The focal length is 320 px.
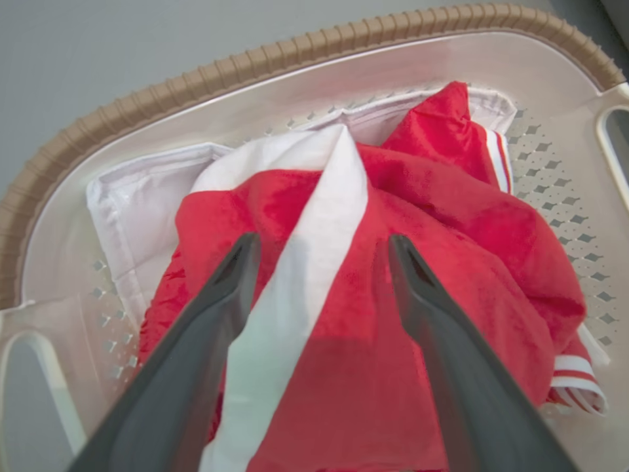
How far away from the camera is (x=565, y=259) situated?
0.143 metres

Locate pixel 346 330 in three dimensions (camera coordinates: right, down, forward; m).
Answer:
(0.011, 0.031, 0.106)

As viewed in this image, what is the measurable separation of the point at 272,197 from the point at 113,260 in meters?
0.090

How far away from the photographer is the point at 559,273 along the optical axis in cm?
14.0

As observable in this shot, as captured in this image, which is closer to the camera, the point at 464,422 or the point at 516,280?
the point at 464,422

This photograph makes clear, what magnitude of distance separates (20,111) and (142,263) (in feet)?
0.698

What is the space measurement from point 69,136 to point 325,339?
11.6 centimetres

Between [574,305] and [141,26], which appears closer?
[574,305]

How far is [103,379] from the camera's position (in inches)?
5.48

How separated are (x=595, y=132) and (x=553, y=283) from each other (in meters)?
0.095

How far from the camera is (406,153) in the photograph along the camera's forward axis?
6.23 inches

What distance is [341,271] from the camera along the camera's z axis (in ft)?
0.350

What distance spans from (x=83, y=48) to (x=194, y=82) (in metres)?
0.228

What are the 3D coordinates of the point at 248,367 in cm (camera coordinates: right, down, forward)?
(-2.2, 4.5, 11.0)

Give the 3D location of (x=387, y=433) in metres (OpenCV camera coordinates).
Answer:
(0.025, 0.066, 0.108)

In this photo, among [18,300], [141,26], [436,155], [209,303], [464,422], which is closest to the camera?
[464,422]

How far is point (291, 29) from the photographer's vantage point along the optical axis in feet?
0.938

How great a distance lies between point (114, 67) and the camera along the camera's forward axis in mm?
264

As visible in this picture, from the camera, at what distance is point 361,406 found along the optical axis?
0.353 feet

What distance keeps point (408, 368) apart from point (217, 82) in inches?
5.11

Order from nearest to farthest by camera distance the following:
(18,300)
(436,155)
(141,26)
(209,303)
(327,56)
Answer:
(209,303)
(18,300)
(327,56)
(436,155)
(141,26)

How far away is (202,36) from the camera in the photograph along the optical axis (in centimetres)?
27.6
